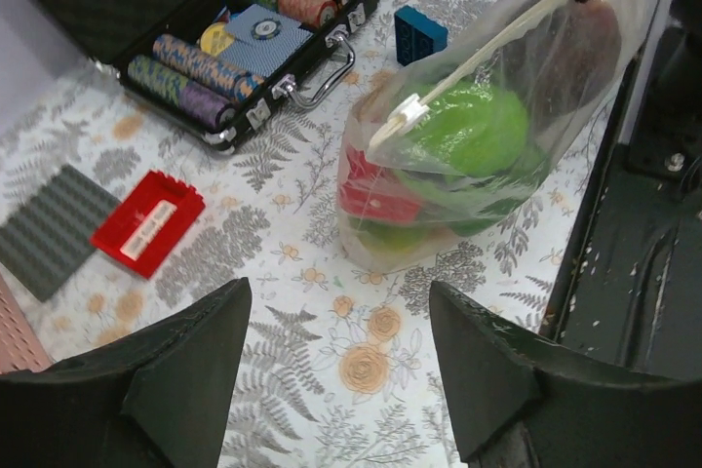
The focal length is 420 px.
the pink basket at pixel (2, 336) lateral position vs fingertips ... left by 29cm
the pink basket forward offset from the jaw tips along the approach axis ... 8cm
